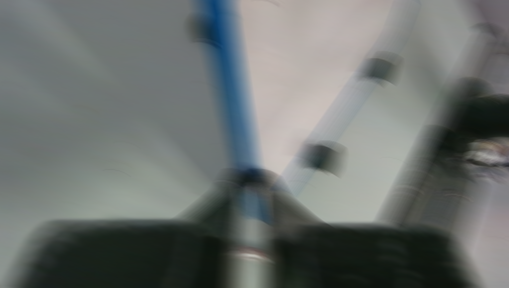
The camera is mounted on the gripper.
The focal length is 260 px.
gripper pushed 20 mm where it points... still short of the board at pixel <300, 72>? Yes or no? Yes.
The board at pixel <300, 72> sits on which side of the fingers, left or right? right
